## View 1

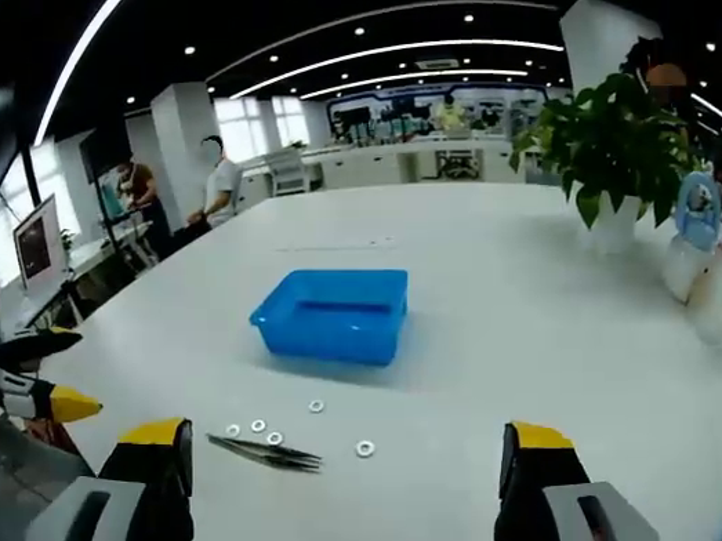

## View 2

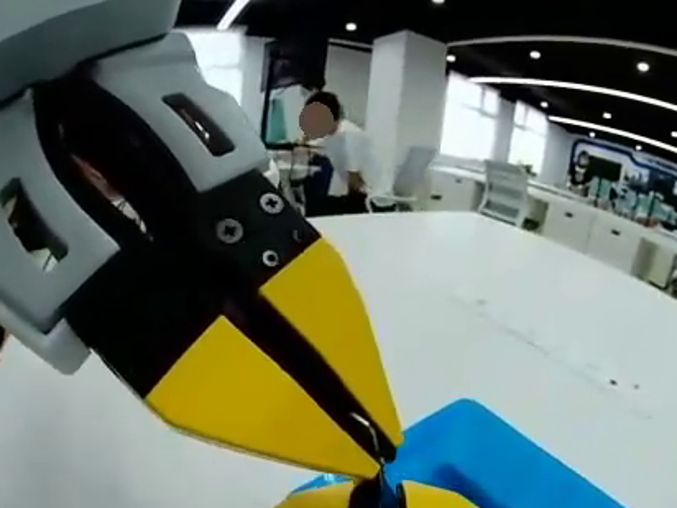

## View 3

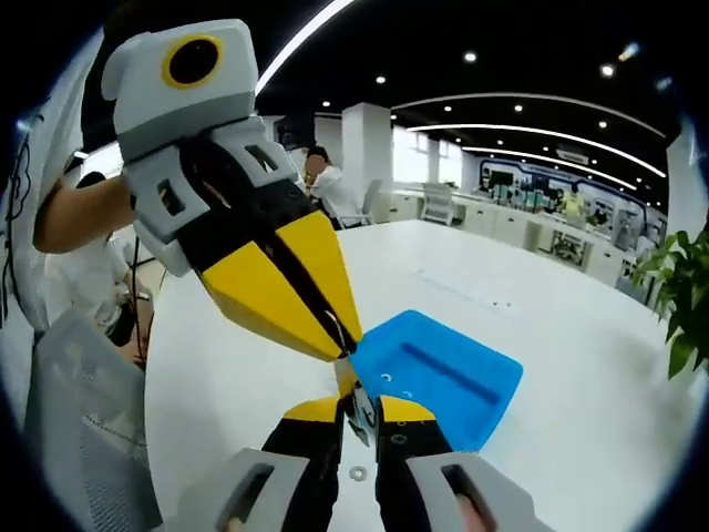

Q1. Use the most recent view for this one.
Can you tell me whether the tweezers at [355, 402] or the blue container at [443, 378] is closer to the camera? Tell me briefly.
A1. The tweezers, it seems.

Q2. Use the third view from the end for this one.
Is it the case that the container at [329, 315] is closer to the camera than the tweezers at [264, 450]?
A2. No.

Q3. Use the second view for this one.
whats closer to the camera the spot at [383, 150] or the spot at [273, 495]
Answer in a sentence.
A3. I'd say the spot at [273, 495].

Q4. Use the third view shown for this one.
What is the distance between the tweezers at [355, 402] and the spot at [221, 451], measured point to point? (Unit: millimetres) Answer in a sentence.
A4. That's roughly 189 millimetres.

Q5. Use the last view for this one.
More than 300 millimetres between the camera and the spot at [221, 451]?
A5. No.

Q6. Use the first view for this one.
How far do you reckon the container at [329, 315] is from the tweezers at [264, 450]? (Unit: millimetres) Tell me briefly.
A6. Close to 205 millimetres.

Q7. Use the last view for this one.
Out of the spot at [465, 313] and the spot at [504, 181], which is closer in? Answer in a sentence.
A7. That's the spot at [465, 313].

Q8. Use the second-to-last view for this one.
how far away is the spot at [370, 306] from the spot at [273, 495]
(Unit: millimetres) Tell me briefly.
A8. 255 millimetres

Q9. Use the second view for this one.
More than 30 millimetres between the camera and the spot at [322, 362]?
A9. Yes.

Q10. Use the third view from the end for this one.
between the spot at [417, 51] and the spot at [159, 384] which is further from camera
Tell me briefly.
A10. Looks like the spot at [417, 51].

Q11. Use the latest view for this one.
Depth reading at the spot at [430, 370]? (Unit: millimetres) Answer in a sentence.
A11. The depth is 266 millimetres.

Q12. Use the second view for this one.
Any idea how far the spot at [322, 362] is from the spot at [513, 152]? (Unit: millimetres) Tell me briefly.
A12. About 5759 millimetres, straight-line.

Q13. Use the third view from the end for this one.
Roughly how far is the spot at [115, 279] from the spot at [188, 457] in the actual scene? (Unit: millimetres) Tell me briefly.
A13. Close to 2695 millimetres.

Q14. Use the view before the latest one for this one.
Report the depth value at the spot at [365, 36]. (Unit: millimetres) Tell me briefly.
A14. Close to 3745 millimetres.

